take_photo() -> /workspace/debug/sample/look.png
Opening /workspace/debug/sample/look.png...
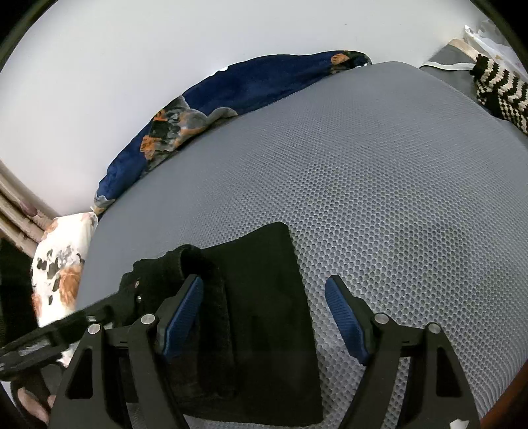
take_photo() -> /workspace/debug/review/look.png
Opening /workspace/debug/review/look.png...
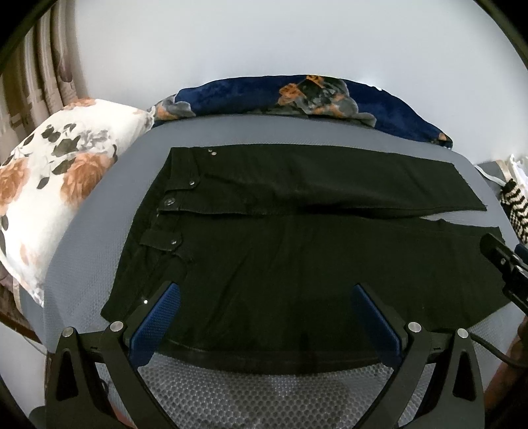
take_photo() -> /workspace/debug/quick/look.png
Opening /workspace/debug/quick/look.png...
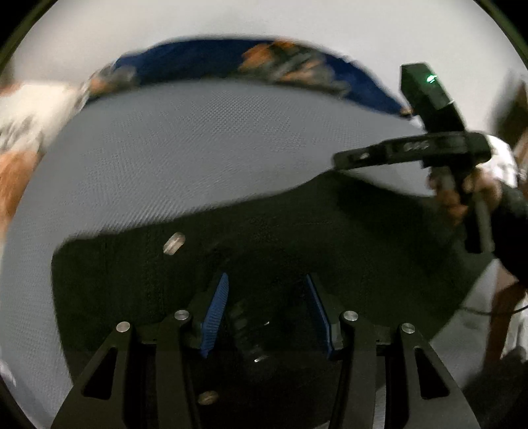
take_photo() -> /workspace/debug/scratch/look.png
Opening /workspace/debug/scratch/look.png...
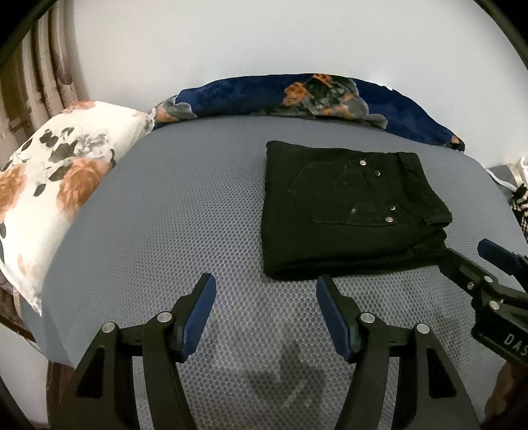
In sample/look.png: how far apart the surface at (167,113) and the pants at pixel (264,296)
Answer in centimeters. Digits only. 51.0
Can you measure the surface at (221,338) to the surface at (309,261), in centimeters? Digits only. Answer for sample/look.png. 12.1
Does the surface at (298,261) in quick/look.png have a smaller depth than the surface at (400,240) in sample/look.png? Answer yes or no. yes
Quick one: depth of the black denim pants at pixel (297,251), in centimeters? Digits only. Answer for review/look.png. 25.0
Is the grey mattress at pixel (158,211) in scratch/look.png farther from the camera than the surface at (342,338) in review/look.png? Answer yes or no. yes
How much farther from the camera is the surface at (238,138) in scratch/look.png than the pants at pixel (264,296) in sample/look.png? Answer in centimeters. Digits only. 22.5
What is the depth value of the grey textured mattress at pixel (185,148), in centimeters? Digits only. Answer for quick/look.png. 21.2
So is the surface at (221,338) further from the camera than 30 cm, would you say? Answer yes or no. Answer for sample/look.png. no
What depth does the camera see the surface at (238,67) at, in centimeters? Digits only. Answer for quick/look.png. 36.8
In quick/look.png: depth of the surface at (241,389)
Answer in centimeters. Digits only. 8.6
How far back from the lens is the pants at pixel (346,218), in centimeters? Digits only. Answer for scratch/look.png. 21.4
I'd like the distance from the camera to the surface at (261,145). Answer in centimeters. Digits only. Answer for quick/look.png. 23.9
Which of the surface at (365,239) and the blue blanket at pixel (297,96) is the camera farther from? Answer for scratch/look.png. blue blanket at pixel (297,96)
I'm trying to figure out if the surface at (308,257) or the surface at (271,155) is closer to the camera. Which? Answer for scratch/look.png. surface at (308,257)
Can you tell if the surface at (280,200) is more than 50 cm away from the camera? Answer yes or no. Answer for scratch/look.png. no
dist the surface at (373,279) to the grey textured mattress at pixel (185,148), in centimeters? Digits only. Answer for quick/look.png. 23.3
